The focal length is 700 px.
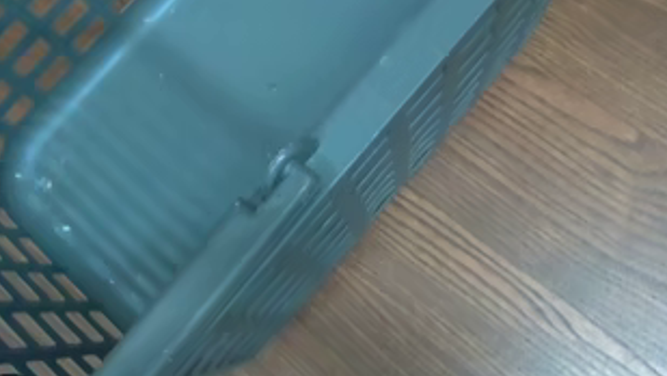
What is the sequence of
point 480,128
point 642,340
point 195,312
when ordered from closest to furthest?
point 195,312 < point 642,340 < point 480,128

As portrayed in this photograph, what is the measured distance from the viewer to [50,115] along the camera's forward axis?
0.503 m

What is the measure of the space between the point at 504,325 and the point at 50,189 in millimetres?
323

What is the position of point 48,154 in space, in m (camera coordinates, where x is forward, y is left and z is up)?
(0.506, 0.199, 0.024)

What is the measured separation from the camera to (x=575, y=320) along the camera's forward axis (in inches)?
17.25

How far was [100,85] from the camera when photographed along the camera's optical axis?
513mm

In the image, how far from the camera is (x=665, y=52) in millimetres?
469

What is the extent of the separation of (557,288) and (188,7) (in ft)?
1.070

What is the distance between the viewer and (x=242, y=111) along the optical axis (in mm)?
495

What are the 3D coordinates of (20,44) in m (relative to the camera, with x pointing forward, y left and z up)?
(0.453, 0.197, 0.091)

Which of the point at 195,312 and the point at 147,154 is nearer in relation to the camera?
the point at 195,312

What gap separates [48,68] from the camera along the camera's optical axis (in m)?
0.484

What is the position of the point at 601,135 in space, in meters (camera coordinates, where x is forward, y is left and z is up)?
(0.463, -0.182, 0.036)

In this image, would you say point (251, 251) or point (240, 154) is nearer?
point (251, 251)

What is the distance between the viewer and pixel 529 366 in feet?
1.432

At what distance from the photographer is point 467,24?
0.682 feet

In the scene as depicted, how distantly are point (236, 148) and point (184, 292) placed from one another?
305 mm

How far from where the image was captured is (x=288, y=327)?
47.0cm

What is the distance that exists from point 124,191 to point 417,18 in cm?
33.6

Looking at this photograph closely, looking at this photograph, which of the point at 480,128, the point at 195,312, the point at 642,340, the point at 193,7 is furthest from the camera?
the point at 193,7

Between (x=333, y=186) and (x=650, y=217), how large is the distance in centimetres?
31.7

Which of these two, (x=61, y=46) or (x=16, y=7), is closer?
(x=16, y=7)

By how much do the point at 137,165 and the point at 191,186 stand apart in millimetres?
43
